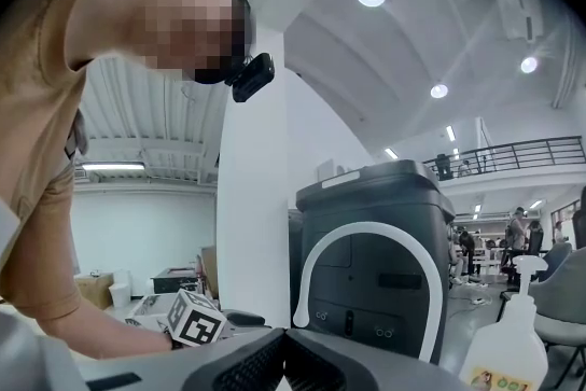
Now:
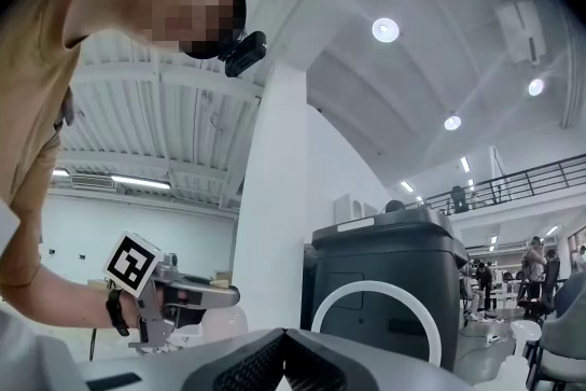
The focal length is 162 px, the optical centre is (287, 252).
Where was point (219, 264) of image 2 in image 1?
[202, 240]
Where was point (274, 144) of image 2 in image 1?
[250, 104]
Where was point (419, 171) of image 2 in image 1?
[403, 138]
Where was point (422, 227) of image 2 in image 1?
[409, 180]
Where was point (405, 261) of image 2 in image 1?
[392, 215]
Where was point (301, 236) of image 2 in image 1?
[284, 198]
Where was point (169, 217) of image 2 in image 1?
[147, 199]
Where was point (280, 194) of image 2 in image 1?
[259, 154]
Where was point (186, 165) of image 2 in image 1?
[159, 141]
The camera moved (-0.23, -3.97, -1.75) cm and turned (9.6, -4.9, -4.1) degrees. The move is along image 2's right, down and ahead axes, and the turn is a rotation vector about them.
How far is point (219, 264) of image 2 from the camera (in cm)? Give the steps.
Same point in image 1: (202, 240)
Lens distortion: small
With the camera's turn undone = (202, 240) rotated by (-9.6, 4.9, 4.1) degrees = (219, 262)
Parallax in y = 262 − 264 = -2 px, too small to triangulate
Estimated depth ≈ 376.5 cm
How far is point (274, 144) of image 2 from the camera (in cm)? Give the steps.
Same point in image 1: (250, 104)
Lens distortion: too large to triangulate
Estimated depth ≈ 64.9 cm
